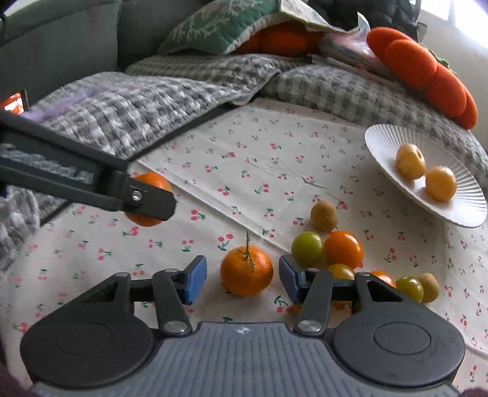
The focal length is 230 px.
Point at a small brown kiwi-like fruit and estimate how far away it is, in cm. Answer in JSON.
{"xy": [324, 213], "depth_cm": 19.9}
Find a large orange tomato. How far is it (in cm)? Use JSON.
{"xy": [343, 247], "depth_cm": 16.7}
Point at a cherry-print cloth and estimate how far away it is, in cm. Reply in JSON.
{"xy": [253, 170], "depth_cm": 27.0}
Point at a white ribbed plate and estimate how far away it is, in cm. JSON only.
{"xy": [383, 149], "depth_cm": 26.8}
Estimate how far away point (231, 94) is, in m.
0.358
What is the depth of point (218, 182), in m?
0.254
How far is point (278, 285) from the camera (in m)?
0.170
